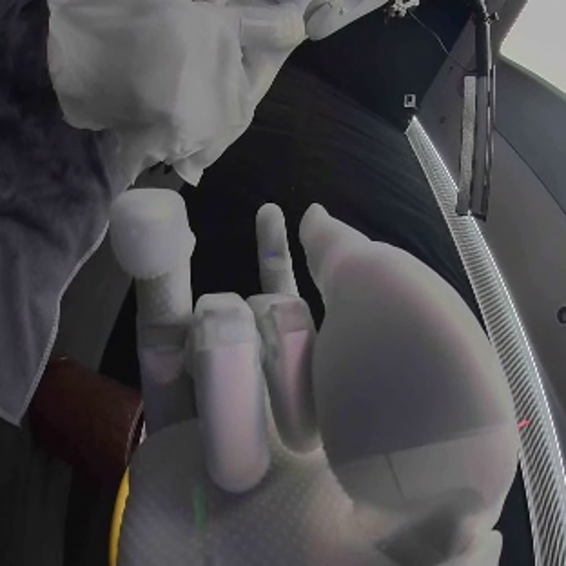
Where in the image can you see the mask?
[136,57]

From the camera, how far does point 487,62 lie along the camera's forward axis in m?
0.41

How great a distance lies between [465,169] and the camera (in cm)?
57.5

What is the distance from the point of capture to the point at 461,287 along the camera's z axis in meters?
1.42

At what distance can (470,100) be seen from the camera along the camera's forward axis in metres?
0.51

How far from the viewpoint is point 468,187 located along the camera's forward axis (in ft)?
1.89

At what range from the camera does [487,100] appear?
1.460 ft
